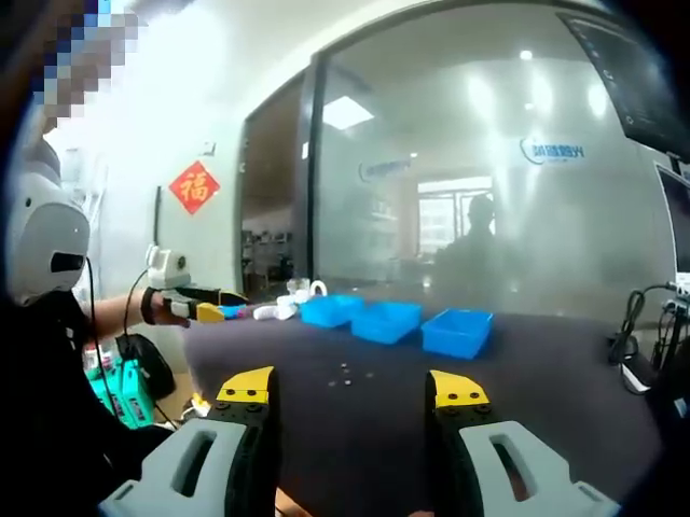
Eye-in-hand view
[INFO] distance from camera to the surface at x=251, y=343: 0.45 m.
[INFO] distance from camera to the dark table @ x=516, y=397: 0.21 m.
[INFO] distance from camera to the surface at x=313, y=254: 1.15 m.
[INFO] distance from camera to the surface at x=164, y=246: 1.27 m.
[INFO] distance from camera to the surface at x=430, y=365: 0.36 m.
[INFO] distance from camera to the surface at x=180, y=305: 0.26 m.
